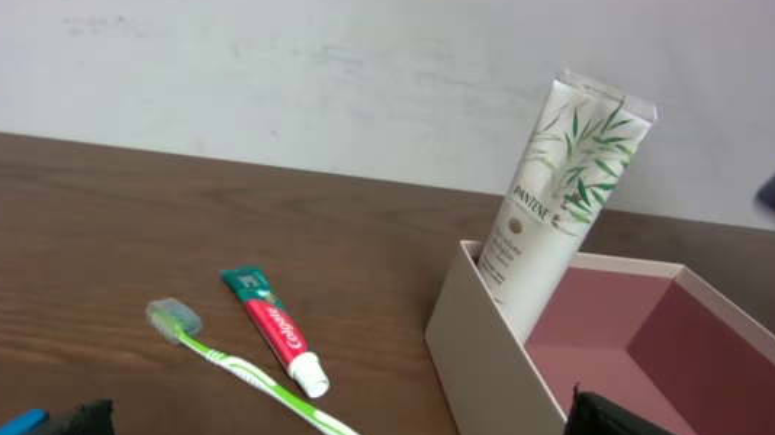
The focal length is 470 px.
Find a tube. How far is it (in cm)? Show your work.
Position in the image: (594, 122)
Endpoints: (490, 294), (611, 89)
Size in the image = √((611 − 490)² + (294 − 89)²) = 238 px
Real size ≈ 12.7 cm
Distance from the camera = focal length × real size ÷ size in the image = 470 × 12.7 ÷ 238 = 25.1 cm
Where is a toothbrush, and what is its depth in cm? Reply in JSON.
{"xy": [174, 319], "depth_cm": 32.4}
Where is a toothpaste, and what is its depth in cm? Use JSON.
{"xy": [245, 280], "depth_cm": 37.5}
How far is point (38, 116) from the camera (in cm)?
54.5
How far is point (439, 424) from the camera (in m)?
0.307
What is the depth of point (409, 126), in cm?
59.1
